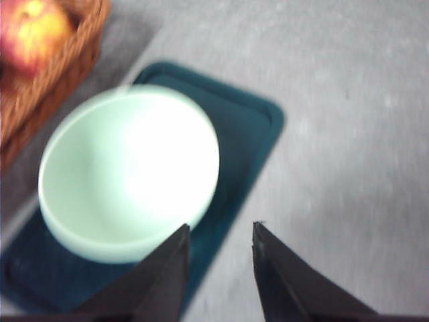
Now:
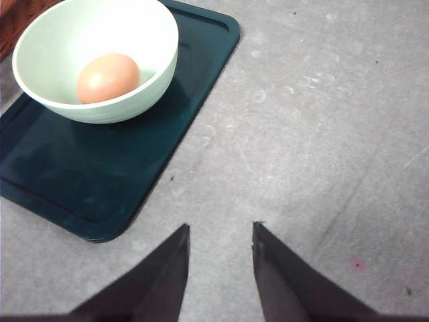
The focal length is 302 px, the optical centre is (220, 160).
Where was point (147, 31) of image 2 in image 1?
[184, 138]
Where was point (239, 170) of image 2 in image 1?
hidden
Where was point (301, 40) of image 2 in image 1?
[355, 135]
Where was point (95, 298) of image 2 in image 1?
on the gripper
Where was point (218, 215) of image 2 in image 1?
out of view
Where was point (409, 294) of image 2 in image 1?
out of view
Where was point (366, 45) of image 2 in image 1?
out of view
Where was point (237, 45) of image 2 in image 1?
[281, 138]
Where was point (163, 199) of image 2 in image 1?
out of view
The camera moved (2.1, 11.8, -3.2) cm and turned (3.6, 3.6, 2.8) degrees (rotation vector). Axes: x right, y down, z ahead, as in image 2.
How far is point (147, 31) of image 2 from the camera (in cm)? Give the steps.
Same point in image 1: (184, 138)
Lens distortion: small
Corrected for the turn = (184, 138) rotated by (-3.6, -3.6, -2.8) degrees = (164, 159)
Disparity in y = 159 - 31 = 128 px
Pixels from centre = 159 - 160 = -1 px
Depth = (focal length × move down - pixels from centre × move ahead) / disparity = (302 × 11.8 - (-1) × (-3.2)) / 128 = (3563.6 - 3.2) / 128 = 3560.4 / 128 = 27.8 cm
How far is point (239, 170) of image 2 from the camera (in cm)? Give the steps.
Same point in image 1: hidden, so can't triangulate
Estimated depth ≈ 26.1 cm
